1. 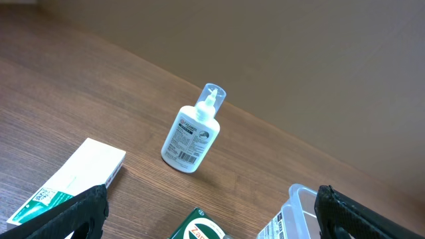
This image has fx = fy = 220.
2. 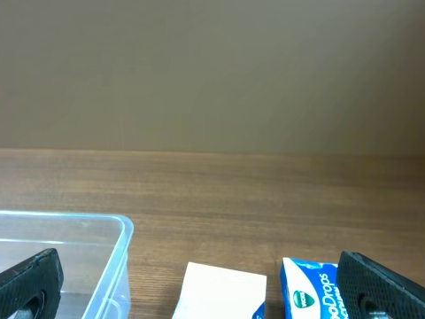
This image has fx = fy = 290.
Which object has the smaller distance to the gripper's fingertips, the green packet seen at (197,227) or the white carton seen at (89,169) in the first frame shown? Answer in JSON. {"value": "green packet"}
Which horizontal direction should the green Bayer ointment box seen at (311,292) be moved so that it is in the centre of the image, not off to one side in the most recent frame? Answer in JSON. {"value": "left"}
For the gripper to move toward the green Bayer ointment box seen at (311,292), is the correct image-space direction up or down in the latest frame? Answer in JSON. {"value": "down"}
